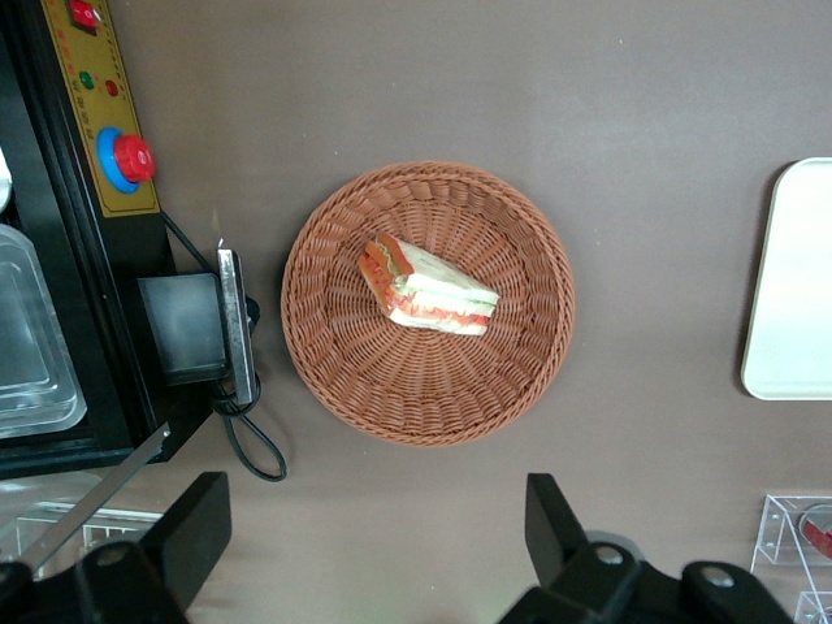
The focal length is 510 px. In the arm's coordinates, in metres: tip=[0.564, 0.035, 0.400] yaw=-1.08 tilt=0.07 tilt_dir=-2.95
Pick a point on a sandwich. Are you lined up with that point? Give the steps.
Sandwich: pixel (428, 290)
Where the gripper would land: (409, 307)
Gap right in the picture ~ 0.016 m
Gap up in the picture ~ 0.014 m
Picture right, in the arm's axes = (cos(yaw), sin(yaw)) = (cos(-1.08), sin(-1.08)) = (0.471, -0.882)
Picture up, in the arm's axes = (-sin(yaw), cos(yaw)) = (0.882, 0.471)
Move = gap right * picture right + gap up * picture up = 0.016 * (0.471, -0.882) + 0.014 * (0.882, 0.471) = (0.020, -0.008) m
Goal = tip + move = (0.564, 0.035) + (0.020, -0.008) = (0.584, 0.027) m
Length of the move = sqrt(0.020**2 + (-0.008)**2) = 0.022 m
Lined up (within 0.02 m)? 0.022 >= 0.02, so no
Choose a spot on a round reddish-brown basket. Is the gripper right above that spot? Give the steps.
Round reddish-brown basket: pixel (428, 391)
Where the gripper would land: (409, 307)
Gap right in the picture ~ 0.015 m
Gap up in the picture ~ -0.122 m
Picture right, in the arm's axes = (cos(yaw), sin(yaw)) = (cos(-1.08), sin(-1.08)) = (0.471, -0.882)
Picture up, in the arm's axes = (-sin(yaw), cos(yaw)) = (0.882, 0.471)
Move = gap right * picture right + gap up * picture up = 0.015 * (0.471, -0.882) + (-0.122) * (0.882, 0.471) = (-0.101, -0.071) m
Goal = tip + move = (0.564, 0.035) + (-0.101, -0.071) = (0.463, -0.036) m
Length of the move = sqrt((-0.101)**2 + (-0.071)**2) = 0.123 m
Lined up (within 0.02 m)? 0.123 >= 0.02, so no
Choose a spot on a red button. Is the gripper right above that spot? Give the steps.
Red button: pixel (135, 159)
Where the gripper would land: (409, 307)
Gap right in the picture ~ -0.251 m
Gap up in the picture ~ 0.129 m
Picture right, in the arm's axes = (cos(yaw), sin(yaw)) = (cos(-1.08), sin(-1.08)) = (0.471, -0.882)
Picture up, in the arm's axes = (-sin(yaw), cos(yaw)) = (0.882, 0.471)
Move = gap right * picture right + gap up * picture up = -0.251 * (0.471, -0.882) + 0.129 * (0.882, 0.471) = (-0.004, 0.282) m
Goal = tip + move = (0.564, 0.035) + (-0.004, 0.282) = (0.560, 0.317) m
Length of the move = sqrt((-0.004)**2 + 0.282**2) = 0.282 m
Lined up (within 0.02 m)? 0.282 >= 0.02, so no
